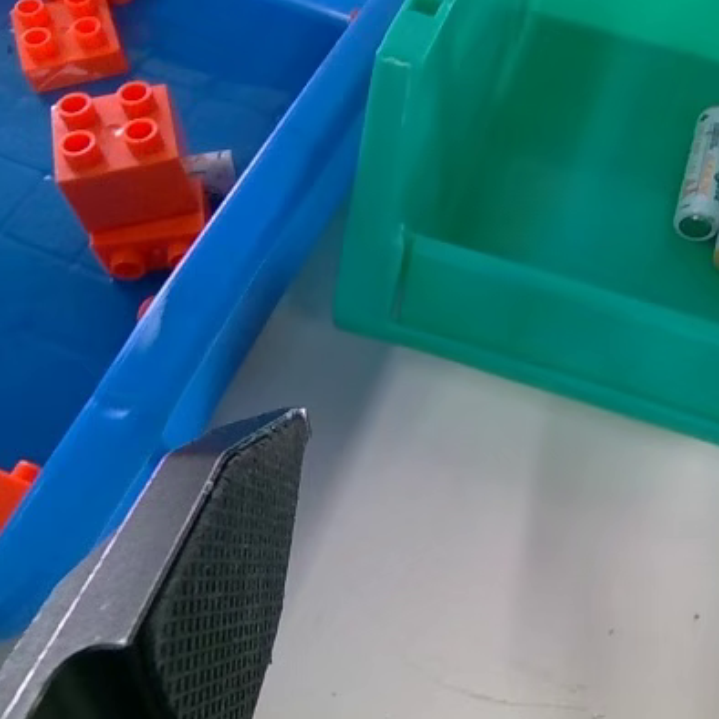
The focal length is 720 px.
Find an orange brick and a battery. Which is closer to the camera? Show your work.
Orange brick: pixel (121, 172), depth ≈ 18.6 cm
Battery: pixel (705, 179), depth ≈ 23.7 cm
Compare the depths: 18.6 < 23.7
Answer: orange brick
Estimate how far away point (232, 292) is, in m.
0.156
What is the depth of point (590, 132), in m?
0.257
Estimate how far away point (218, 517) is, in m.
0.070
